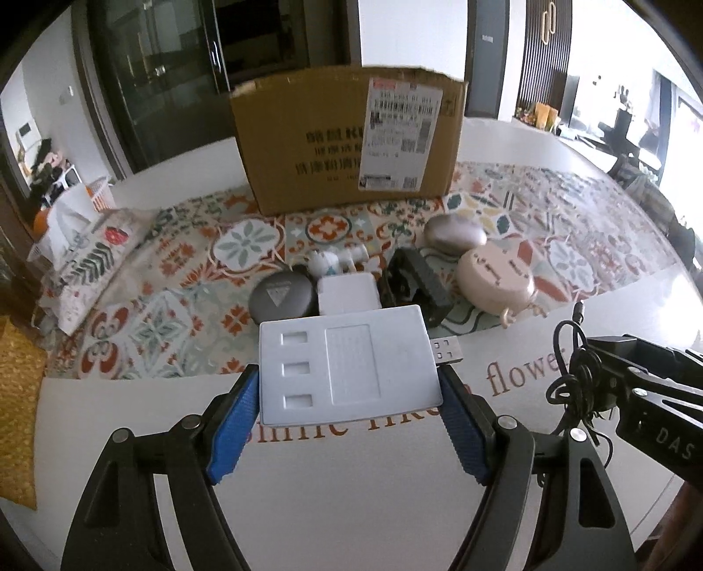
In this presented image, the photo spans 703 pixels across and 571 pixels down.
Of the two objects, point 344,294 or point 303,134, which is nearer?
point 344,294

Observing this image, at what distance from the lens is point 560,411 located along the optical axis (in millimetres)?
151

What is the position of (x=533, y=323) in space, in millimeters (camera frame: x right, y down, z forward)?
(164, 21, 199)

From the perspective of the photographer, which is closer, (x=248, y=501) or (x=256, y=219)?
(x=248, y=501)

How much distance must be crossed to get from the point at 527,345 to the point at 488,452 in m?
0.167

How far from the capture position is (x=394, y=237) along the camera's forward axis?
0.266 meters

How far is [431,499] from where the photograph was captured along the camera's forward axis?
0.131 meters

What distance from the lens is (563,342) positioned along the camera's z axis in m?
0.184

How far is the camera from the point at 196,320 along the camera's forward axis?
0.723 ft

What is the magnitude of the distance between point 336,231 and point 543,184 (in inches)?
14.79

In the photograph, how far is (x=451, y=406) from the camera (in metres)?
0.090

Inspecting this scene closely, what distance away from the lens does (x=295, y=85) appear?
0.185 metres

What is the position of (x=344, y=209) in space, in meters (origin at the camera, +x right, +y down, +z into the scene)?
(-0.005, -0.103, 0.301)

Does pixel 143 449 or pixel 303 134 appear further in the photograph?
pixel 303 134

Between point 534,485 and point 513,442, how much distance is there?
0.140 meters

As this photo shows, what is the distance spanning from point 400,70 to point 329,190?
0.155 meters

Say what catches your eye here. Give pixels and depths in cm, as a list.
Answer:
- mat (176, 308): 23.0 cm
- grey oval case (455, 233): 23.2 cm
- desk (352, 505): 13.3 cm
- pink round toy (494, 279): 18.3 cm
- small white gadget (336, 262): 22.3 cm
- dark round case (281, 297): 19.6 cm

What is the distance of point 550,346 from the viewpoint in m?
0.184
